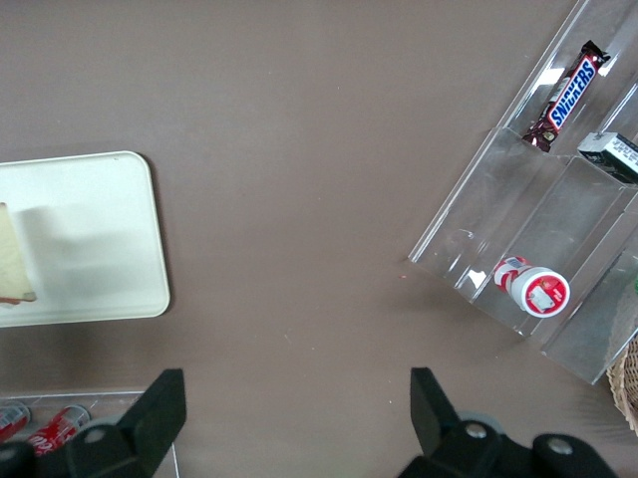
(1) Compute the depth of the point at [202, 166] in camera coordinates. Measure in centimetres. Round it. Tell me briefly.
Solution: From the lens, the point at [202, 166] is about 59 cm away.
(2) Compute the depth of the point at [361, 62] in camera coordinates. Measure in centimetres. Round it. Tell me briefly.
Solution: From the lens, the point at [361, 62] is about 55 cm away.
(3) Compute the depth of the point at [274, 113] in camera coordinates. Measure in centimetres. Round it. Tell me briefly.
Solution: From the lens, the point at [274, 113] is about 57 cm away.
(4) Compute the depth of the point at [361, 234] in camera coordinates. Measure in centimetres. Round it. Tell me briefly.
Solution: From the lens, the point at [361, 234] is about 59 cm away.
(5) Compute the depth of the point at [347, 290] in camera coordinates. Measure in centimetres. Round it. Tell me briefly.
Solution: From the lens, the point at [347, 290] is about 61 cm away.
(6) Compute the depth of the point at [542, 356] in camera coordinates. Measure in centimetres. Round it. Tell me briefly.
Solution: From the lens, the point at [542, 356] is about 61 cm away.
